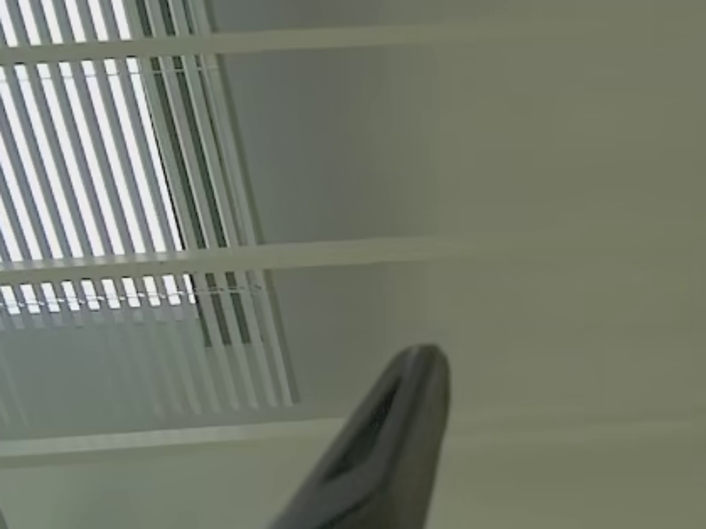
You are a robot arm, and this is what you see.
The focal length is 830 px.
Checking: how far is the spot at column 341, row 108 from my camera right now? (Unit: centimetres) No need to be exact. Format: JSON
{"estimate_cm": 104}
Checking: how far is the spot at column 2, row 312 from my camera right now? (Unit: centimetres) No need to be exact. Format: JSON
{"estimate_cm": 118}
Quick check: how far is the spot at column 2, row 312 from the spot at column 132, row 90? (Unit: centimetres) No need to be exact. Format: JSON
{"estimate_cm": 36}
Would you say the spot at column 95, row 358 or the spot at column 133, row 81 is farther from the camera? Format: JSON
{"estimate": "spot at column 95, row 358"}
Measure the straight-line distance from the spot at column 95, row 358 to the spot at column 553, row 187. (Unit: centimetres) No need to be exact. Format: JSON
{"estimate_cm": 64}
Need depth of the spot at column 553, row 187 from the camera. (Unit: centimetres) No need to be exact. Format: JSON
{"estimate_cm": 102}
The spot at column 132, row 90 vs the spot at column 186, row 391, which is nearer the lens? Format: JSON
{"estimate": "spot at column 132, row 90"}
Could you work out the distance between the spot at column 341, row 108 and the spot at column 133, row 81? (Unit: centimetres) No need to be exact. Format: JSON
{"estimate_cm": 22}
